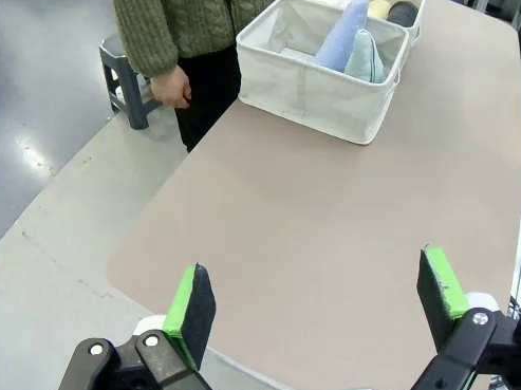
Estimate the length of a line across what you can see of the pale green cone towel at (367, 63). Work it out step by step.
True size ≈ 6.6 cm
Opposite edges: (362, 80), (374, 41)
Apparent size = √((374 - 362)² + (80 - 41)²) = 41 px
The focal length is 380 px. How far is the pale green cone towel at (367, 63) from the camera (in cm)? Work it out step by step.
Depth = focal length · true size / apparent size = 380 · 6.6 / 41 = 61.2 cm
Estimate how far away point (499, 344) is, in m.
0.088
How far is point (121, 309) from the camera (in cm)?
131.1
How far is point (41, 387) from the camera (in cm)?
106.7
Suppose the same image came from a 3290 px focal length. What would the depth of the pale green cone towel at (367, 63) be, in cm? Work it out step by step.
Depth = focal length · true size / apparent size = 3290 · 6.6 / 41 = 529.6 cm
